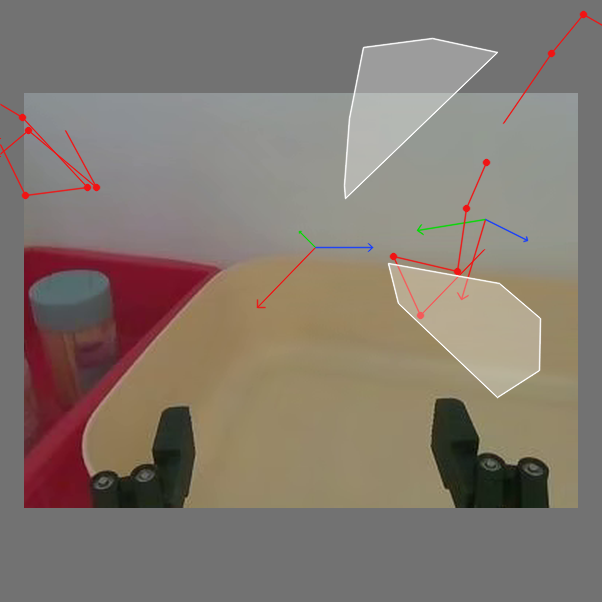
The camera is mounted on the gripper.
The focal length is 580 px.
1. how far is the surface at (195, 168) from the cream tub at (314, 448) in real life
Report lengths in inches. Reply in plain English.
Straight-line distance, the cream tub at (314, 448) to the surface at (195, 168): 8.6 in.
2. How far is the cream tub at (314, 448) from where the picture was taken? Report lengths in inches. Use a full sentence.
In camera coordinates, the cream tub at (314, 448) has a depth of 14.1 in.
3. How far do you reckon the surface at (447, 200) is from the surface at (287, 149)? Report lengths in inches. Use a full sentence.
The vector from the surface at (447, 200) to the surface at (287, 149) has a length of 4.5 in.
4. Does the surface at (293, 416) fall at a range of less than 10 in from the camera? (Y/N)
N.
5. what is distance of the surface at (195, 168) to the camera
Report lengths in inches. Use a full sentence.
The surface at (195, 168) sits 16.6 in from the camera.
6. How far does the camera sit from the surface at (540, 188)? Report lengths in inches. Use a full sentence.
The z-distance from the camera to the surface at (540, 188) is 14.4 in.
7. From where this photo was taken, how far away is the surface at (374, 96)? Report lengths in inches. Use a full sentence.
From the look of it, the surface at (374, 96) is 14.5 in from the camera.
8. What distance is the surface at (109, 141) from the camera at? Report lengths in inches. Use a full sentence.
The estimated depth of the surface at (109, 141) from the camera is 16.8 in.
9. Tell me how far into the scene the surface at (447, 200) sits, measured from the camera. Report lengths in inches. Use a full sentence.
The camera sees the surface at (447, 200) at a depth of 15.2 in.
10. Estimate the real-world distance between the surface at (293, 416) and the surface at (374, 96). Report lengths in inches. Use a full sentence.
From the surface at (293, 416) to the surface at (374, 96) it is 8.5 in.
